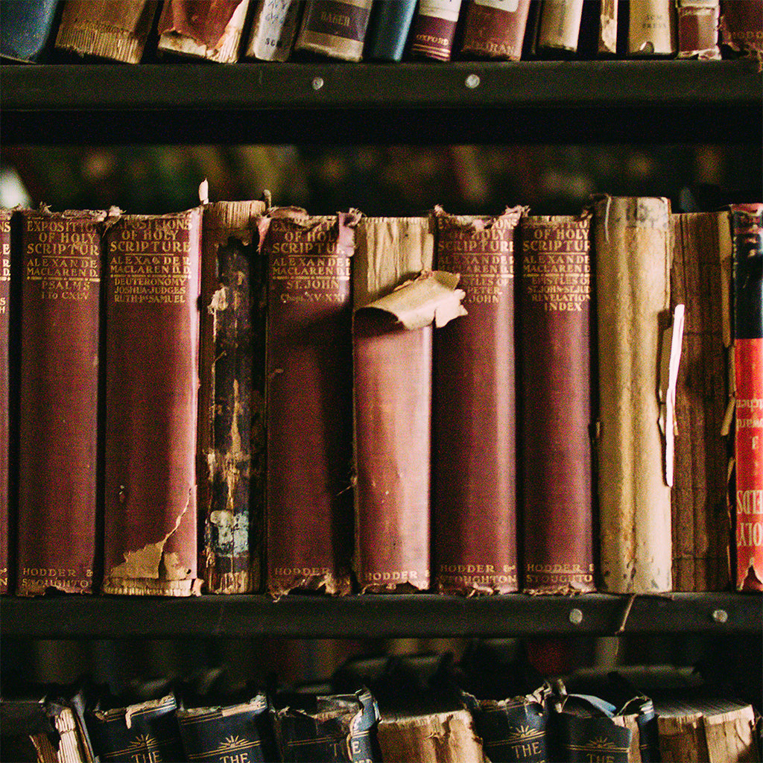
The distance between the lens and the maroon book at [475, 411] is 599 millimetres.
Comparing how far the point at [391, 361] and the point at [405, 173] are from the camera, the nearer is the point at [391, 361].
The antique book at [632, 391] sits 601 millimetres from the camera.
The Euclidean distance from the antique book at [632, 391] to the curled paper fragment at [424, 300] measures 127 millimetres.
